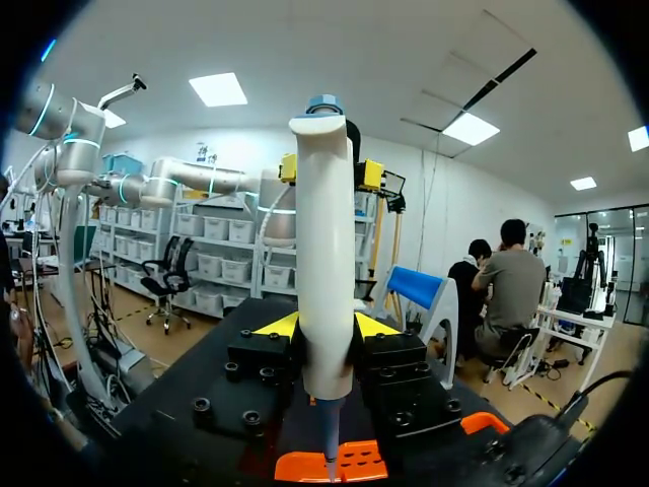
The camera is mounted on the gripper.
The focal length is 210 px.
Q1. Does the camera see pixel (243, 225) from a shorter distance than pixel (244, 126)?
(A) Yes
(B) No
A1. (A)

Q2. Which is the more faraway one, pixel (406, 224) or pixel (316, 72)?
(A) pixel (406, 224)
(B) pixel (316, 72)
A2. (A)

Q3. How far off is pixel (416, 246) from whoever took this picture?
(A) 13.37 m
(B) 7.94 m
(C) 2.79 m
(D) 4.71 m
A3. (C)

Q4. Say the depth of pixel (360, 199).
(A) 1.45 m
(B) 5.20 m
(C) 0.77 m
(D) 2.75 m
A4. (D)

